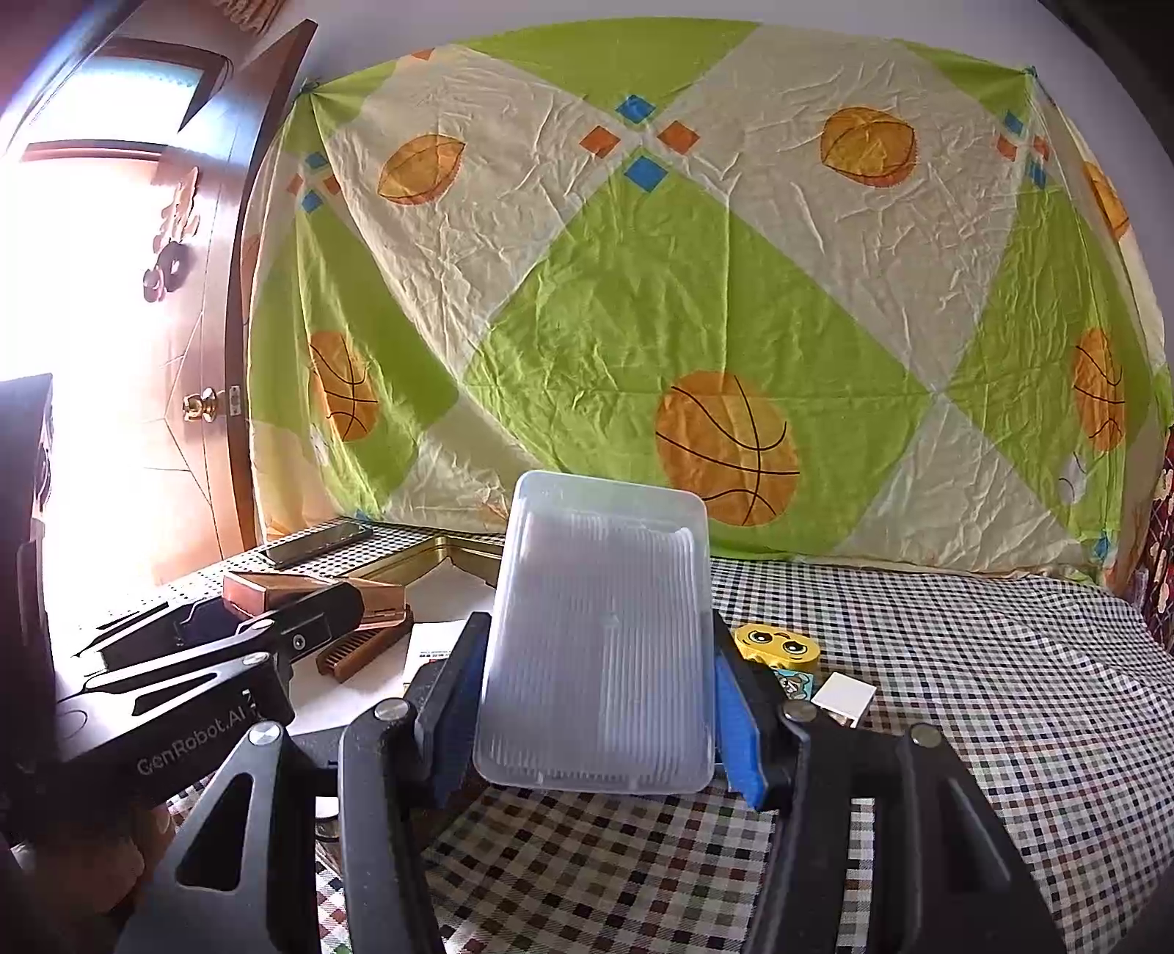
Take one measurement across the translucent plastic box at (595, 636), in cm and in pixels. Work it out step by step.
Actual span ≈ 5.1 cm
Endpoints: (492, 625), (714, 650)
Span in pixels = sqrt((714 - 492)^2 + (650 - 625)^2) = 223 px
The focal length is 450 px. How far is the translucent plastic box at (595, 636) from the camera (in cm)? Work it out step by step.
Distance = focal length * actual span / span in pixels = 450 * 5.1 / 223 = 10.3 cm
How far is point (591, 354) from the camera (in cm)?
45.8
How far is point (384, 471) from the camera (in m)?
0.568
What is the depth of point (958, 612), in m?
0.331
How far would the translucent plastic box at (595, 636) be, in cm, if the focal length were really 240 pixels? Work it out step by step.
Distance = focal length * actual span / span in pixels = 240 * 5.1 / 223 = 5.5 cm
